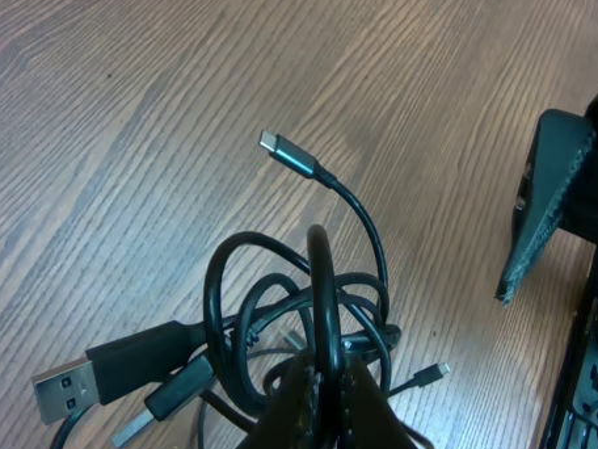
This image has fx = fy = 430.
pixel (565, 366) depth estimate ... 0.422 m
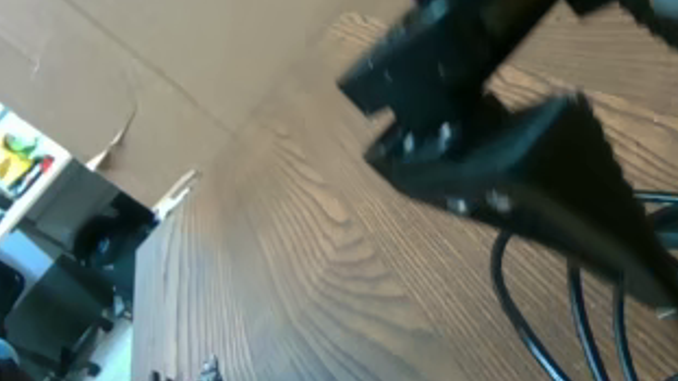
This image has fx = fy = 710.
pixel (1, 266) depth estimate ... 3.673 m
